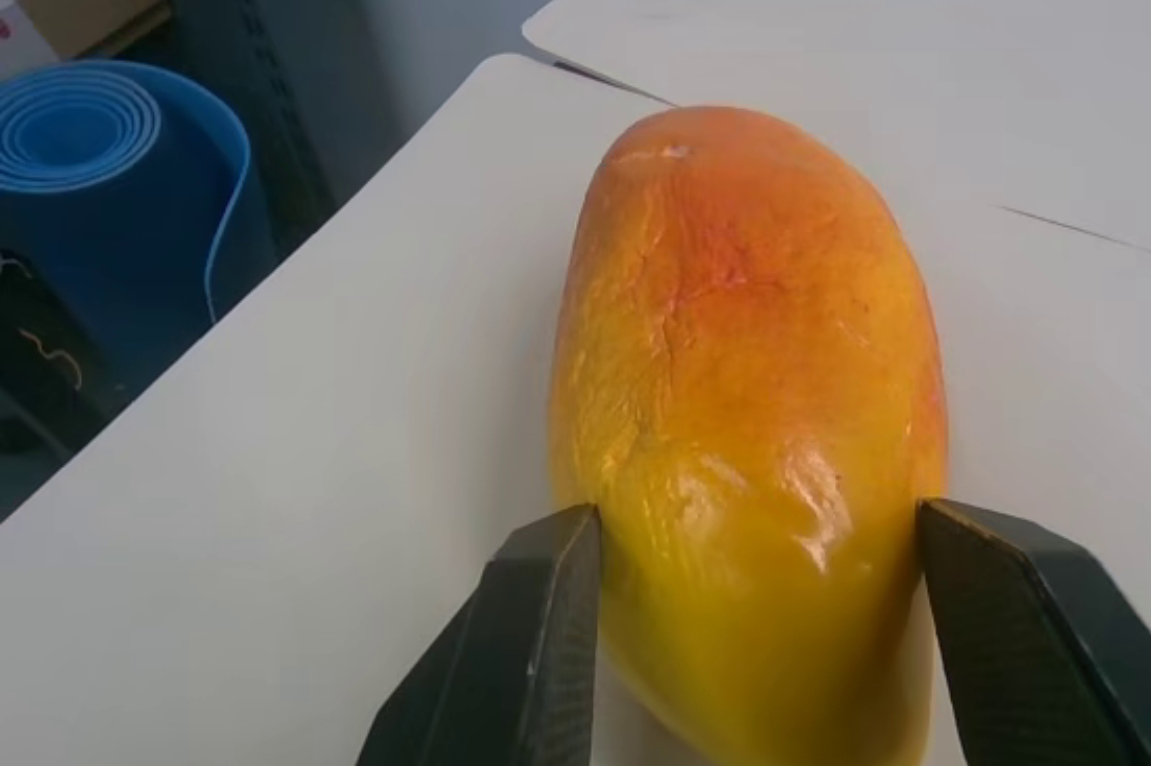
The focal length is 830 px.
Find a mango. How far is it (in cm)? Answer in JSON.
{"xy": [740, 435], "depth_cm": 9.0}
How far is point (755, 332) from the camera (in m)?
0.10
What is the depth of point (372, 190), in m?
0.20
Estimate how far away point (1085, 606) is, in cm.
6.9
